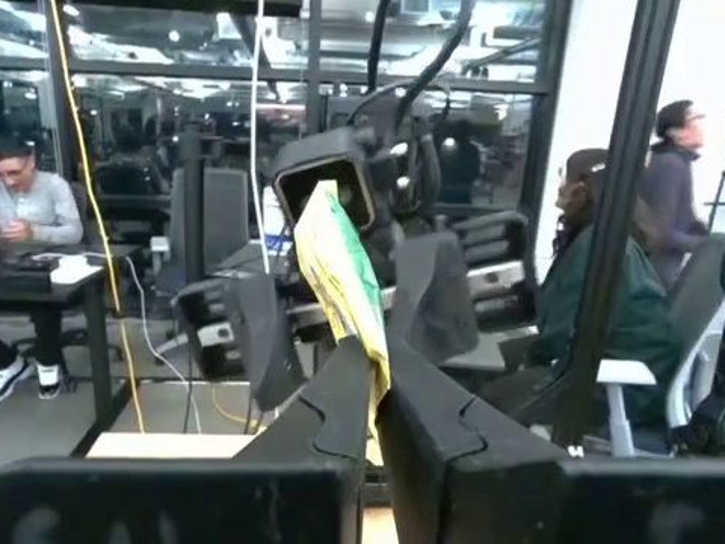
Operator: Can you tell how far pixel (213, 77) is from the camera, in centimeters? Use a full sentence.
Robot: The z-distance from the camera to pixel (213, 77) is 316 cm.
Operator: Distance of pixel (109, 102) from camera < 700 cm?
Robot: Yes.
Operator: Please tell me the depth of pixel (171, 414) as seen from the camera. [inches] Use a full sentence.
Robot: Relative to the camera, pixel (171, 414) sits at a depth of 89 in.
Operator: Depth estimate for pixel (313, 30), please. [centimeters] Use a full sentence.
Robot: Pixel (313, 30) lies at roughly 312 cm from the camera.
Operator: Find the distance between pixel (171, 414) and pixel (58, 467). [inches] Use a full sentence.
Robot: Measured in 3D, the distance from pixel (171, 414) to pixel (58, 467) is 98 in.
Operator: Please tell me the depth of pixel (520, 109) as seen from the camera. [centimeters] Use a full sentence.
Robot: The estimated depth of pixel (520, 109) from the camera is 342 cm.
